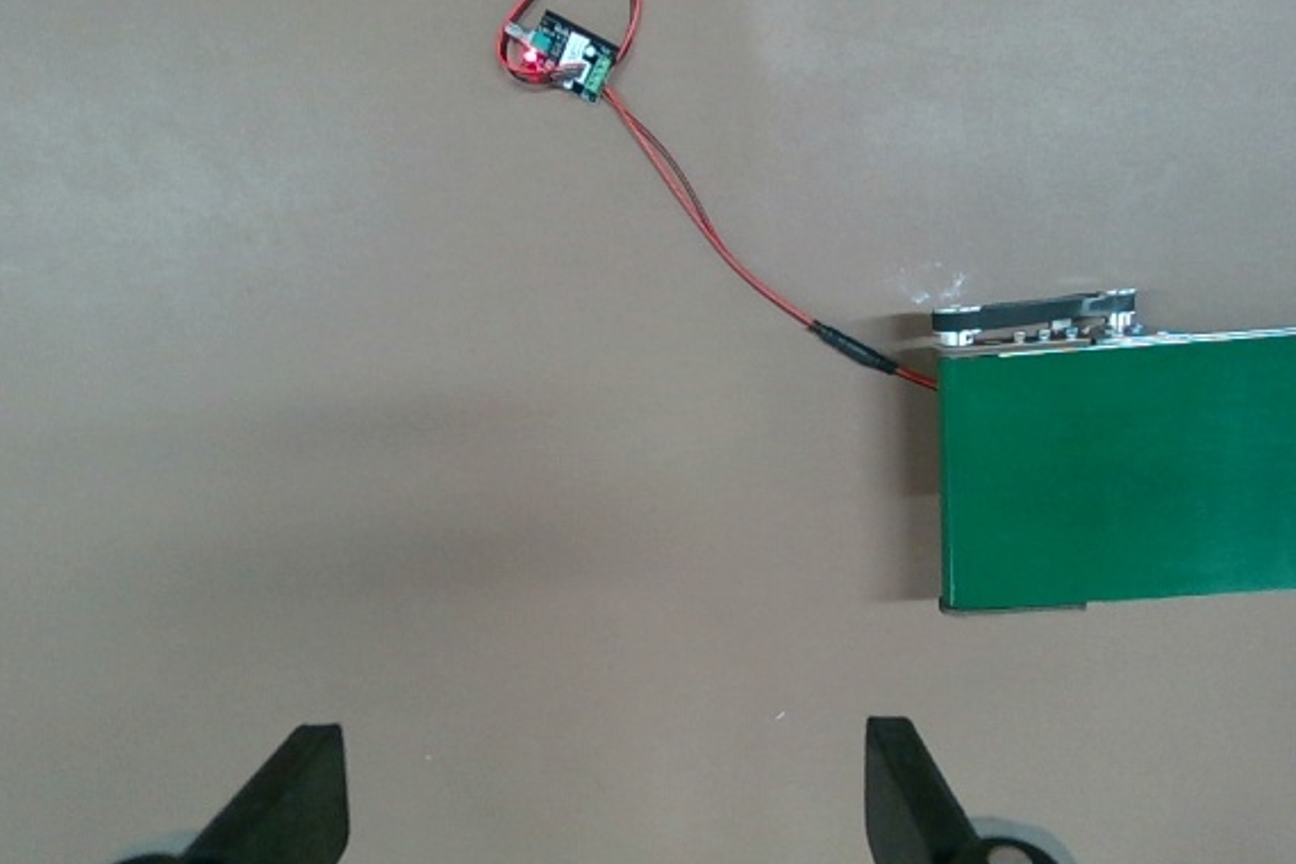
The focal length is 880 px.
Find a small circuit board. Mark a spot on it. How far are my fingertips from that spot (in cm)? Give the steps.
Where the fingertips would meet: pixel (611, 741), depth ≈ 16.4 cm
Small circuit board: pixel (580, 57), depth ≈ 51.4 cm
Ahead = object depth - fingertip depth = 51.4 - 16.4 = 35.0 cm
Right of the fingertips ≈ -4.0 cm
Down from the fingertips ≈ -26.7 cm
Total distance = √(ahead² + right² + down²) = √(35.0² + (-4.0)² + (-26.7)²) = 44.2 cm
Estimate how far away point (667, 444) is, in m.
0.569
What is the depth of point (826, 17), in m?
0.515
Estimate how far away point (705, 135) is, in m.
0.531
